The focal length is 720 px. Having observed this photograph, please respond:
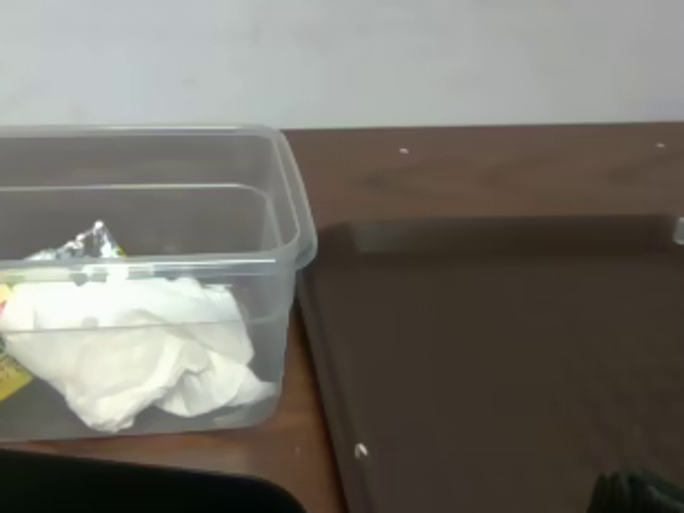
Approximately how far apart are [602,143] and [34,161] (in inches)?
18.93

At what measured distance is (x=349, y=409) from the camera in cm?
34.0

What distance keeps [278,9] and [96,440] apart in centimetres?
38.2

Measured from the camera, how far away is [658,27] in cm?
65.2

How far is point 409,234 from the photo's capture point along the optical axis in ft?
1.532

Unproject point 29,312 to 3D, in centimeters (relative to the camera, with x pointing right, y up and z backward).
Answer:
(-11.8, -2.1, -26.1)

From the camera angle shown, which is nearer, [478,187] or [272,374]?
[272,374]

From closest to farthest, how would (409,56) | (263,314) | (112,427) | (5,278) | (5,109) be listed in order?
1. (5,278)
2. (263,314)
3. (112,427)
4. (5,109)
5. (409,56)

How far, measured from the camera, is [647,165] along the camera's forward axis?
0.613 meters

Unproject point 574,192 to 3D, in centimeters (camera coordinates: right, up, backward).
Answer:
(17.1, 4.8, -56.4)

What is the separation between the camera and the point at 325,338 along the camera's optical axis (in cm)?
38.1

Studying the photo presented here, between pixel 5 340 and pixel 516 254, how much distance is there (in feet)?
1.044

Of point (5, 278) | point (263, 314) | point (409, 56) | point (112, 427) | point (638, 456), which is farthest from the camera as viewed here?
point (409, 56)

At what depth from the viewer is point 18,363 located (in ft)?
0.909

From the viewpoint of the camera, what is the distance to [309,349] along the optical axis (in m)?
0.374

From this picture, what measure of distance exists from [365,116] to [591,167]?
0.188 m

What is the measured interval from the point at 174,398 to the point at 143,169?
12.8 cm

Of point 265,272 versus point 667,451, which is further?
point 667,451

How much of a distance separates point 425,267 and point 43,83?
341 mm

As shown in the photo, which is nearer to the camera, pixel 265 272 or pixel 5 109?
pixel 265 272

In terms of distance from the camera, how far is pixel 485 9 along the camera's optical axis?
606mm

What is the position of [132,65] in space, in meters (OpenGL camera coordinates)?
(-0.170, 0.154, -0.564)

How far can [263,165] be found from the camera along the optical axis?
36.8 cm
